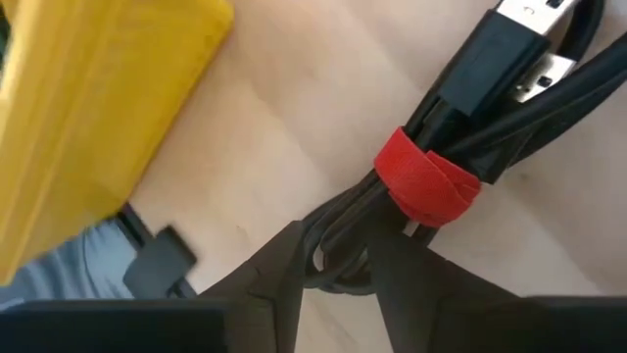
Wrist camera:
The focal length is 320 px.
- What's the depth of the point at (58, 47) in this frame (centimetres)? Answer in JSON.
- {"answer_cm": 7.9}
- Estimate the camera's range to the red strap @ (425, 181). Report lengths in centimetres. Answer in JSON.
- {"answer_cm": 8.1}
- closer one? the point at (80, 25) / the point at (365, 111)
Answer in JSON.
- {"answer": "point at (80, 25)"}
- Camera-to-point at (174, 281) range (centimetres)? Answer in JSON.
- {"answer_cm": 17.6}
